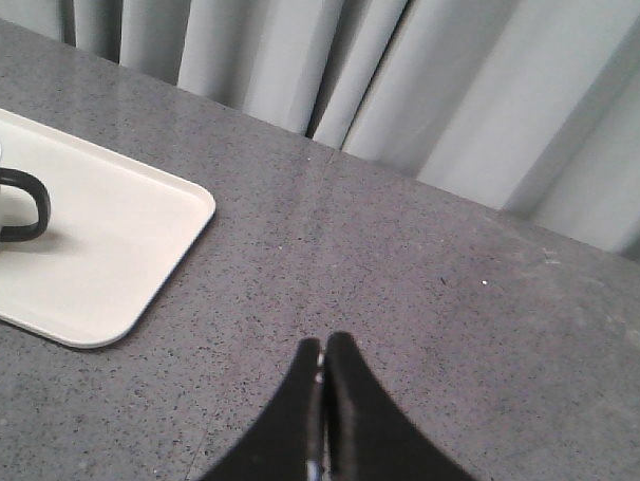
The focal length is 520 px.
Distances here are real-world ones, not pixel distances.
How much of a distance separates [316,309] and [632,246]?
0.49 meters

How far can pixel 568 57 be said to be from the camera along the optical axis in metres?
0.59

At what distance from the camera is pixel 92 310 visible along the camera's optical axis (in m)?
0.41

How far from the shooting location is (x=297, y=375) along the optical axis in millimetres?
94

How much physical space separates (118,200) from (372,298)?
0.26m

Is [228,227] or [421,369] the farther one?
[228,227]

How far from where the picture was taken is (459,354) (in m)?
0.49

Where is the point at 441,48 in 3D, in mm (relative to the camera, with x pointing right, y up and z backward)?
(146, 230, -621)

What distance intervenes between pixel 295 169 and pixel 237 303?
0.24 metres

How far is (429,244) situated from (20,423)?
1.421ft

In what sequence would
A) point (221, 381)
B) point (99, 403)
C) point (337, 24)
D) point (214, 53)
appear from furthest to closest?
point (214, 53), point (337, 24), point (221, 381), point (99, 403)

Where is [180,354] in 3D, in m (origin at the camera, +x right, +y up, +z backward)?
(-0.107, -0.087, -0.401)

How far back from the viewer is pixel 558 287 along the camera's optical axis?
2.030 ft

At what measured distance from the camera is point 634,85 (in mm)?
616

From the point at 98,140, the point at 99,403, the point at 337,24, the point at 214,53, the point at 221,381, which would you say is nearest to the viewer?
the point at 99,403

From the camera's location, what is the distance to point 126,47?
0.70 meters

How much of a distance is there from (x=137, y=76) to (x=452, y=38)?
1.339 feet

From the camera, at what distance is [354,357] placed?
0.330ft

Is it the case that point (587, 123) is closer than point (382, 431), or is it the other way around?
point (382, 431)

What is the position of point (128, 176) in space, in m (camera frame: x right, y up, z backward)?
(-0.197, 0.066, -0.536)

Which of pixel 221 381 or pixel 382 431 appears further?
pixel 221 381

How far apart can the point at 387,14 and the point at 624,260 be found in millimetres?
457

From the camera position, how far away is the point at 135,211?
50.0 centimetres
